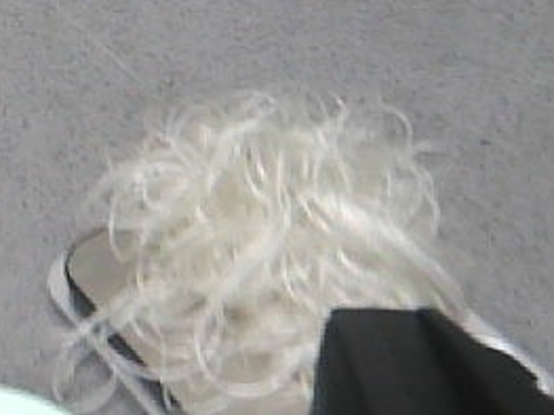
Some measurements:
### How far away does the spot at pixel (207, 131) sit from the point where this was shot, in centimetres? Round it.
about 45 centimetres

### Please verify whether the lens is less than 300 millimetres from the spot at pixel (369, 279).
nope

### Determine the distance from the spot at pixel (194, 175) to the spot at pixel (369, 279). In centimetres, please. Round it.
about 9 centimetres

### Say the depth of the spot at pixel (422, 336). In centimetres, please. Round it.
about 11 centimetres

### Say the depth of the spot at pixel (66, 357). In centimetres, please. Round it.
about 49 centimetres

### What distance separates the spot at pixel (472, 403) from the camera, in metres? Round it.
about 0.10 metres

